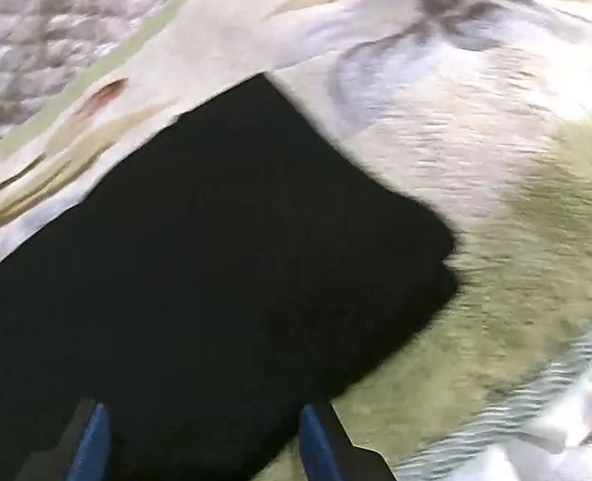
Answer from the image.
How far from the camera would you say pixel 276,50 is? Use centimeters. about 28.4 cm
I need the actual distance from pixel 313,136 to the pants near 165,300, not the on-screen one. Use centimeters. about 9.1 cm
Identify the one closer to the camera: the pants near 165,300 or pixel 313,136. the pants near 165,300
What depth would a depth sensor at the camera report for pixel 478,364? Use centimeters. about 13.3 cm
